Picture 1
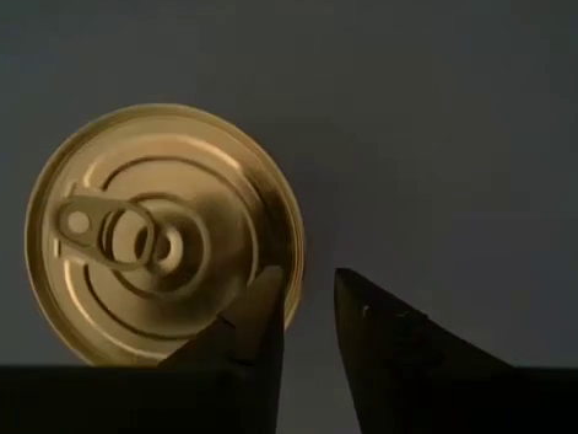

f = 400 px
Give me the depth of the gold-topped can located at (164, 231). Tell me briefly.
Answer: About 12 cm.
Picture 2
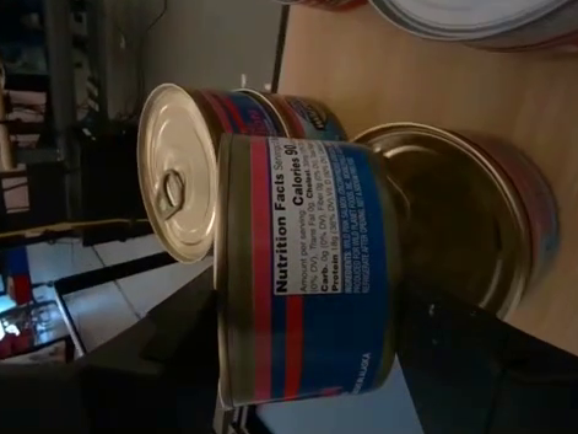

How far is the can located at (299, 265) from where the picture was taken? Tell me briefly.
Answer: About 9 cm.
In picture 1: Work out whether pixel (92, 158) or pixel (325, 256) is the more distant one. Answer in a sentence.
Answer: The more distant is pixel (325, 256).
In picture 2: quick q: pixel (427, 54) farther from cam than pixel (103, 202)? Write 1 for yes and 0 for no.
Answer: 0
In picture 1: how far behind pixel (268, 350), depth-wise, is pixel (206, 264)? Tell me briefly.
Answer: Around 5 cm deeper.
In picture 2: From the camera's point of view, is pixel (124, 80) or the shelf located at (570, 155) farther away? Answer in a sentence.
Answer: It's pixel (124, 80).
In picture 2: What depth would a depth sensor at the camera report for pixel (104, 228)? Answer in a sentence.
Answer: Its depth is about 198 cm.
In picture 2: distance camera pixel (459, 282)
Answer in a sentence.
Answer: The camera is 13 cm from pixel (459, 282).
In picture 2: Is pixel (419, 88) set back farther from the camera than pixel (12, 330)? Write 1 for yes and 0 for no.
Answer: 0
